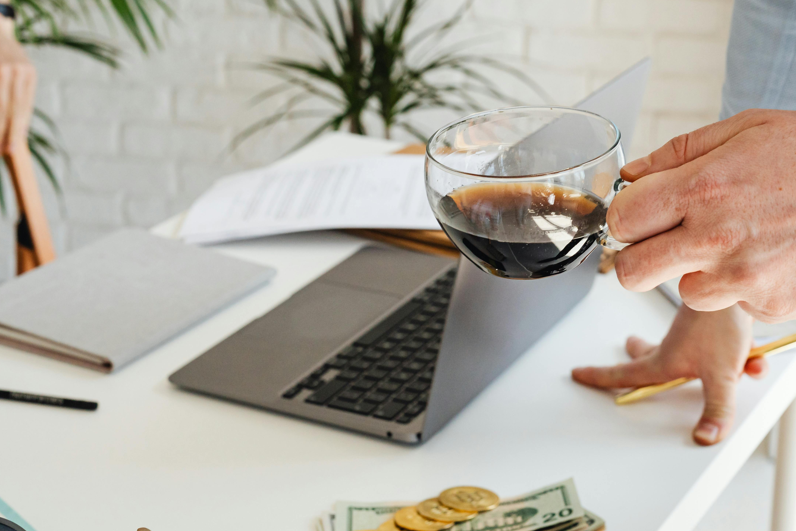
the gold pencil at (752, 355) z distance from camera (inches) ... 42.4
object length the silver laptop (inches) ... 14.1
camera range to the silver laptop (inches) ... 45.3
